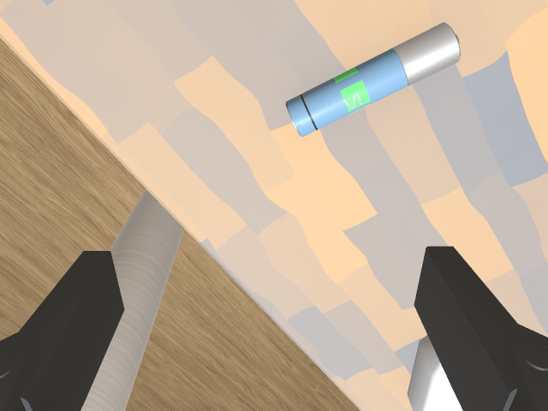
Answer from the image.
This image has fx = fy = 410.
(1) Quick check: how far is the point at column 240, row 304 from the battery located at column 375, row 79 (inches)?
Solution: 50.0
(2) Quick check: how far is the point at column 391, row 245 from the point at column 364, row 236 (inches)?
Solution: 0.4
(3) Quick check: how far is the point at column 506, row 68 from the point at column 229, row 172 (inches)?
Solution: 3.2
(4) Quick check: how far is the point at column 169, row 16 from the point at column 230, row 306 (inches)?
Solution: 50.2
(5) What distance separates the point at column 230, row 306 from the camera (inches)?
Solution: 51.9
(6) camera to the point at column 506, row 68 distance pls
Give it in inches.
Solution: 4.4
(7) Depth estimate for the battery located at column 375, row 79, please. Give it in inches.
Solution: 4.0
(8) Say which is more distant from the camera: the point at column 229, row 172 or the point at column 240, row 304.
Solution: point at column 240, row 304
